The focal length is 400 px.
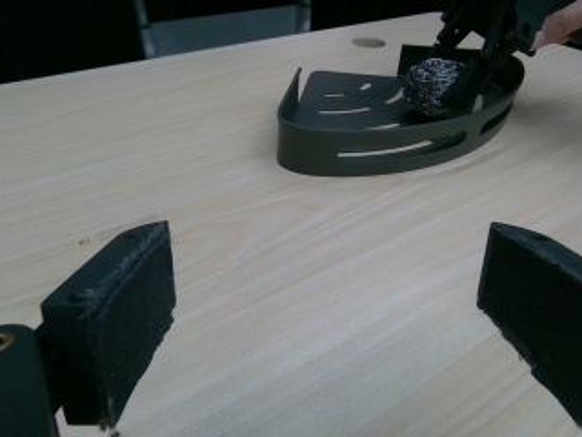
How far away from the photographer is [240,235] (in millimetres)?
262

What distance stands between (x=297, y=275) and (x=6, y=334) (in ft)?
0.598

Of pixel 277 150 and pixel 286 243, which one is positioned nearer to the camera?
pixel 286 243

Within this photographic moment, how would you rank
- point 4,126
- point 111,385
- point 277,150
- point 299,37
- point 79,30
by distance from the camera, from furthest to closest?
1. point 79,30
2. point 299,37
3. point 4,126
4. point 277,150
5. point 111,385

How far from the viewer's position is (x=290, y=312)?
0.217 meters

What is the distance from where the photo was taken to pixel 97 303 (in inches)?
2.54

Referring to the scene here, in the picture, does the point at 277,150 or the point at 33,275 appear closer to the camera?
the point at 33,275

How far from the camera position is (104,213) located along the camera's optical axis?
0.275 metres

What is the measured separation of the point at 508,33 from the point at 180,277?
0.299 metres

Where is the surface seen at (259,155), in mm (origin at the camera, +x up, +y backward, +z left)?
(53, -336, 27)

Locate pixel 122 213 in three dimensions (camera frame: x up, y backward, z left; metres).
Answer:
(0.003, -0.276, 0.118)

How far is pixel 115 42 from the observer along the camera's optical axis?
131.5cm

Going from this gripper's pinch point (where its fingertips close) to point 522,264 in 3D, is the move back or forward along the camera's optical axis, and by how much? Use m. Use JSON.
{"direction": "back", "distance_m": 0.027}

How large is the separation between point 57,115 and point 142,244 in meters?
0.374

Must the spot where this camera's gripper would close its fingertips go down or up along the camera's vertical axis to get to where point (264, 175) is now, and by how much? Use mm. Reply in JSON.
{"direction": "up", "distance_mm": 41}

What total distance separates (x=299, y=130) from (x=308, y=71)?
215mm

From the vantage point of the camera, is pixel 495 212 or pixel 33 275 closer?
pixel 33 275

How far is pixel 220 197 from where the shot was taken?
0.292 metres

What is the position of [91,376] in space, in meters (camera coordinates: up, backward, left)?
(-0.026, -0.065, 0.033)

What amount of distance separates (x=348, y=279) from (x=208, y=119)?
229 mm

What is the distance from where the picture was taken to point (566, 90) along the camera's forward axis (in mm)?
453

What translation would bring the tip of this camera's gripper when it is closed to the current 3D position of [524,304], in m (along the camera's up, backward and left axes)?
(-0.012, 0.028, -0.040)

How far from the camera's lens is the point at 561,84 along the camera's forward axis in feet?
1.525

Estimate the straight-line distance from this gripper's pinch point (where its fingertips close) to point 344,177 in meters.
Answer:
0.207

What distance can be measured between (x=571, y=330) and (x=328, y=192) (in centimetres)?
23.2

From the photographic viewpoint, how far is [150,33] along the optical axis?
1.374 m

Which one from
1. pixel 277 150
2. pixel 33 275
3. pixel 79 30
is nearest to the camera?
pixel 33 275
